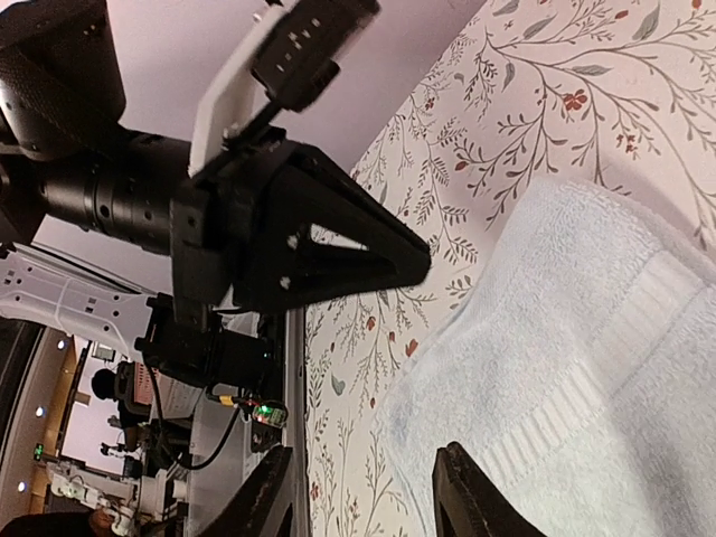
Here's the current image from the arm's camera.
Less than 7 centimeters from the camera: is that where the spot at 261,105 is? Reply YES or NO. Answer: NO.
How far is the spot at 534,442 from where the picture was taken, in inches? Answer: 5.2 inches from the camera.
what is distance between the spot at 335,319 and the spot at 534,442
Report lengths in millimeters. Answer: Somewhere around 226 millimeters.
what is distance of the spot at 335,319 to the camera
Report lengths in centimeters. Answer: About 33.8 centimeters from the camera.
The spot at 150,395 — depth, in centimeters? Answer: About 77.8 centimeters from the camera.
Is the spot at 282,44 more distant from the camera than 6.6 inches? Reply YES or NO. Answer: NO.
